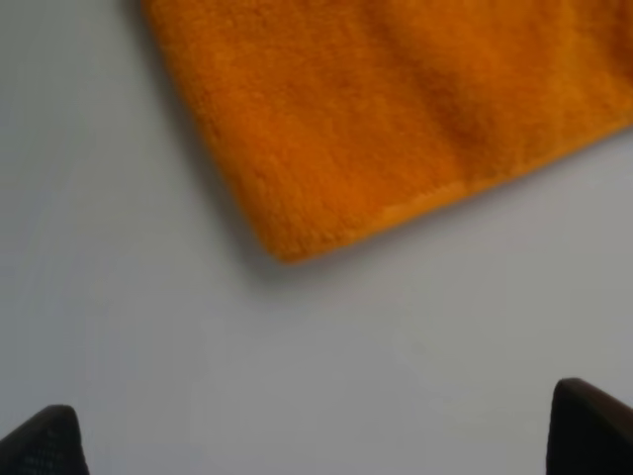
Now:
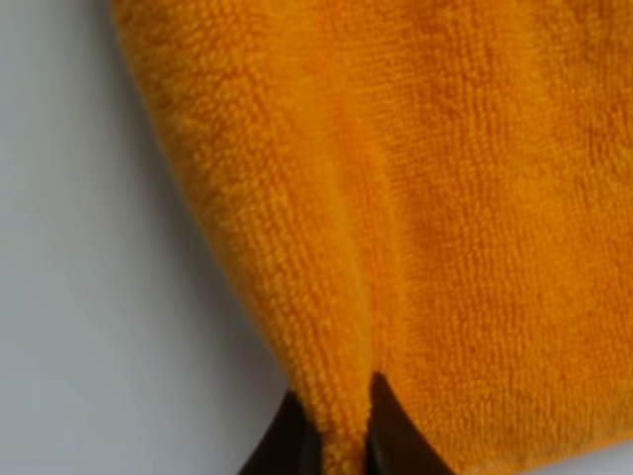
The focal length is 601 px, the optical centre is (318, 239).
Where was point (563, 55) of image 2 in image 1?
out of view
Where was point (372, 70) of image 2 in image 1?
out of view
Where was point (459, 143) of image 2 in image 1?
out of view
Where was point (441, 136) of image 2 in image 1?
out of view
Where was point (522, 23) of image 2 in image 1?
out of view
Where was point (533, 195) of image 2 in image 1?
out of view
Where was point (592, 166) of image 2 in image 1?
out of view
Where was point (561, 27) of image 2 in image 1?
out of view
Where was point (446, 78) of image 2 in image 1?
out of view
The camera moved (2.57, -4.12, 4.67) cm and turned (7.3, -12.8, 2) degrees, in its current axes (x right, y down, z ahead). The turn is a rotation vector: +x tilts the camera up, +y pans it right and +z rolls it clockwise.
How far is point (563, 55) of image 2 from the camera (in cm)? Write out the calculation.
In image 1: out of view, so can't triangulate
Estimated depth ≈ 12.8 cm
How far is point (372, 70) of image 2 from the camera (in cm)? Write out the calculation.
In image 1: out of view, so can't triangulate
Estimated depth ≈ 12.3 cm
